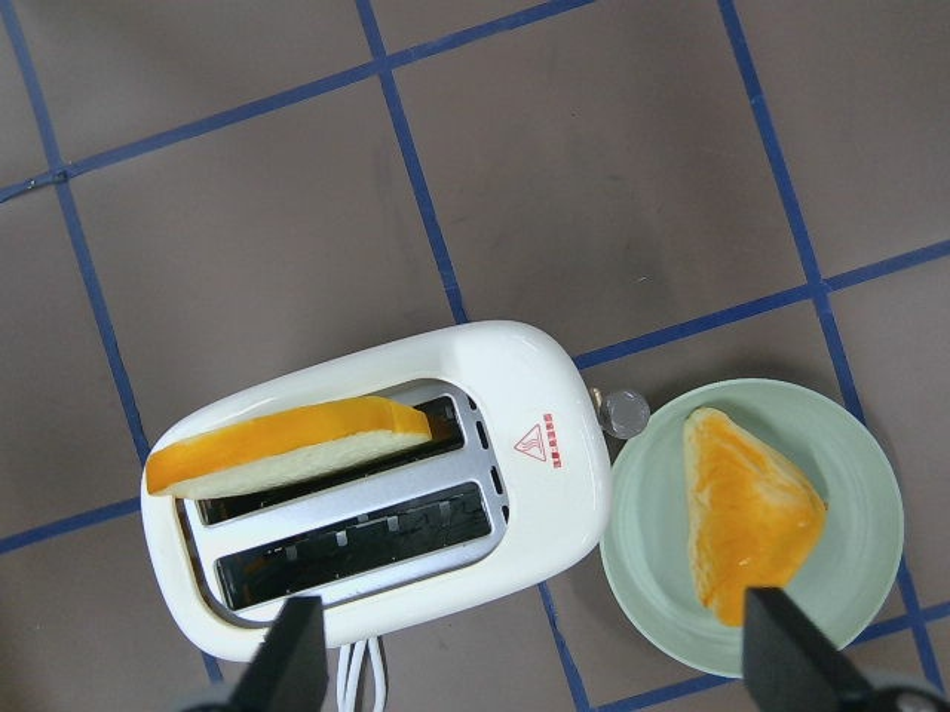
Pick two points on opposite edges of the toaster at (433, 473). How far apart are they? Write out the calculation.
Physical size ≈ 22.0 cm
Endpoints: (152, 559), (598, 424)
Apparent size = √((598 − 152)² + (559 − 424)²) = 466 px
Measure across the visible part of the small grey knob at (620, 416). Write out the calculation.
Physical size ≈ 2.3 cm
Endpoints: (620, 390), (620, 438)
Apparent size = 438 − 390 = 48 px
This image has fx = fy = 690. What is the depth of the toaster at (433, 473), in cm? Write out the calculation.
Distance = focal length × physical size / apparent size = 690 × 22.0 / 466 = 32.6 cm
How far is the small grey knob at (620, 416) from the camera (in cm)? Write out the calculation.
Distance = focal length × physical size / apparent size = 690 × 2.3 / 48 = 33.1 cm
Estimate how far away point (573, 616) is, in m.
0.484
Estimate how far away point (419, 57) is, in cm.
48.0
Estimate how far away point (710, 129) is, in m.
0.475
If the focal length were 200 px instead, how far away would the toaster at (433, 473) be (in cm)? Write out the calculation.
Distance = focal length × physical size / apparent size = 200 × 22.0 / 466 = 9.4 cm
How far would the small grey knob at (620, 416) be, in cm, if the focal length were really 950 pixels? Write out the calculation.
Distance = focal length × physical size / apparent size = 950 × 2.3 / 48 = 45.5 cm
